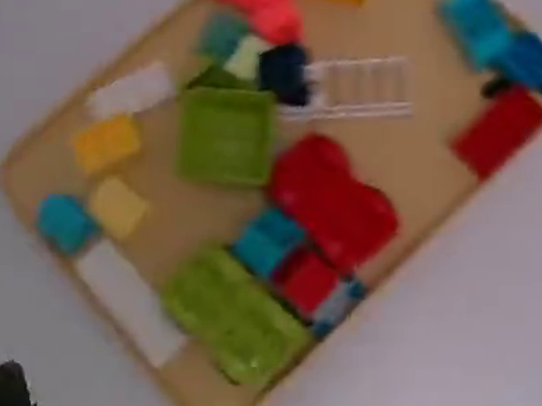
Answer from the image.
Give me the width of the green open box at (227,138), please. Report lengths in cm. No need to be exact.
approx. 6 cm

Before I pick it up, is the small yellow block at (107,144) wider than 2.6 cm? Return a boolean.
true

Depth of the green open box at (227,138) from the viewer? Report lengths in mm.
approx. 377 mm

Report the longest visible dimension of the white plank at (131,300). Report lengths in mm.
approx. 100 mm

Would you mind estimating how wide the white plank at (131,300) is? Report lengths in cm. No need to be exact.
approx. 3 cm

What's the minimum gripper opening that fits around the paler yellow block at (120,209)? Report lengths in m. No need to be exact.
approx. 0.04 m

